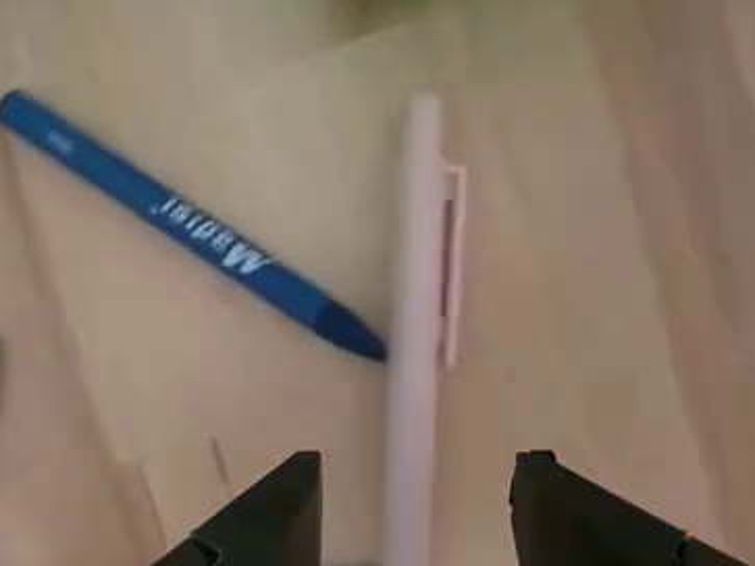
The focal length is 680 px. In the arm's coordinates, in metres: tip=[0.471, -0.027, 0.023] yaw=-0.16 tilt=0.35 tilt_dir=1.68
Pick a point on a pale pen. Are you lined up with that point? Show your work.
Pale pen: at (419, 379)
Where the gripper would land: (426, 454)
Offset right in the picture ≈ -0.002 m
Offset up in the picture ≈ 0.015 m
Picture right, in the arm's axes = (cos(yaw), sin(yaw)) = (cos(-0.16), sin(-0.16)) = (0.987, -0.159)
Picture up, in the arm's axes = (-sin(yaw), cos(yaw)) = (0.159, 0.987)
Move = offset right × picture right + offset up × picture up = -0.002 × (0.987, -0.159) + 0.015 × (0.159, 0.987) = (0.000, 0.015) m
Goal = tip + move = (0.471, -0.027) + (0.000, 0.015) = (0.471, -0.012) m
Distance to move = √(0.000² + 0.015²) = 0.015 m
Lined up (within 0.02 m)? 0.015 < 0.02, so yes
